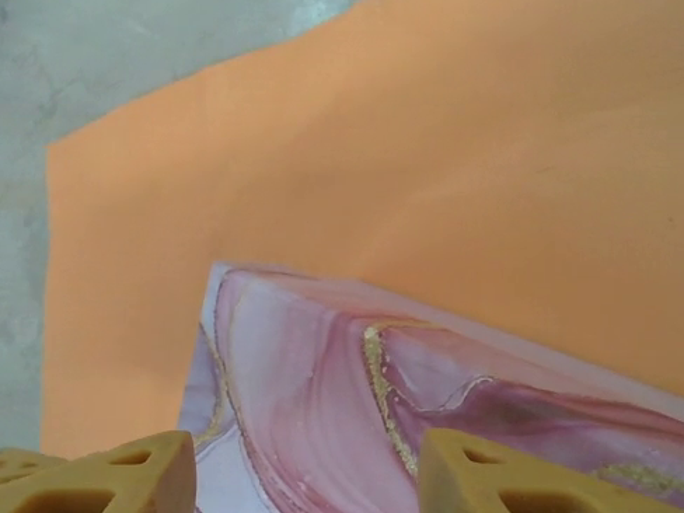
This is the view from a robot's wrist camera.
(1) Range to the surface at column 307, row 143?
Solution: It's 237 mm away.
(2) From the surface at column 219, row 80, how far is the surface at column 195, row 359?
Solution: About 167 mm, straight-line.
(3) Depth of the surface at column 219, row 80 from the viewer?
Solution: It's 279 mm away.
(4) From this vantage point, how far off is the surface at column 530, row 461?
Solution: The camera is 81 mm from the surface at column 530, row 461.
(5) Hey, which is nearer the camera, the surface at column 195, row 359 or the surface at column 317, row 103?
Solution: The surface at column 195, row 359 is closer to the camera.
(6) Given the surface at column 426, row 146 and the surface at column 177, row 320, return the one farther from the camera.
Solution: The more distant is the surface at column 177, row 320.
